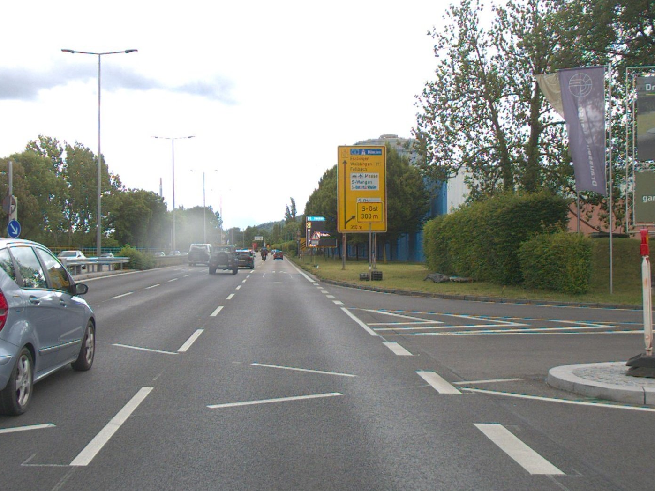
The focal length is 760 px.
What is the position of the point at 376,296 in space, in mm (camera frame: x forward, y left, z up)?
(25658, -1650, -1645)

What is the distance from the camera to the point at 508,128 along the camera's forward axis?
150 ft

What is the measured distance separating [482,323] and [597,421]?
8.99 metres

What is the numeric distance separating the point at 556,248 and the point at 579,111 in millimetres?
4217

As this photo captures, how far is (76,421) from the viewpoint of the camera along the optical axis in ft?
22.2

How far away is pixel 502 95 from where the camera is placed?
124 feet

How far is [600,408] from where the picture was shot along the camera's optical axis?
26.3ft

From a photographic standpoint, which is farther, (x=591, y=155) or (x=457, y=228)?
(x=457, y=228)

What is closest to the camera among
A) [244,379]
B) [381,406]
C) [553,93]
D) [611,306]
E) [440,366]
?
[381,406]

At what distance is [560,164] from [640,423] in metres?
30.5

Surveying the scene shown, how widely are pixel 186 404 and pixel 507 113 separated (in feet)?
108

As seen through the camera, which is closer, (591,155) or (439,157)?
(591,155)

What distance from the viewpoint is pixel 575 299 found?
22.8 meters

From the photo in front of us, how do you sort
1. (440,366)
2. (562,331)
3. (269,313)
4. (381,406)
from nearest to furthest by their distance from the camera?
(381,406)
(440,366)
(562,331)
(269,313)

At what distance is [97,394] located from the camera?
8043 mm

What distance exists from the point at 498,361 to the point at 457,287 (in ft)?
54.4

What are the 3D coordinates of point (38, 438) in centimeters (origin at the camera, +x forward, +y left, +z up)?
(610, 237, -151)

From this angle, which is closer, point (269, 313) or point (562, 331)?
point (562, 331)

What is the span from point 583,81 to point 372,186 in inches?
1042

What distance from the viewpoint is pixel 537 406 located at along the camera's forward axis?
7987 millimetres

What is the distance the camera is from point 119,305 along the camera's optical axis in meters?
19.5

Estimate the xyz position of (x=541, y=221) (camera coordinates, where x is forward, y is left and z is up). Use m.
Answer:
(27.86, -7.76, 0.81)

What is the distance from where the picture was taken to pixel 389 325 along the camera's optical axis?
51.8ft
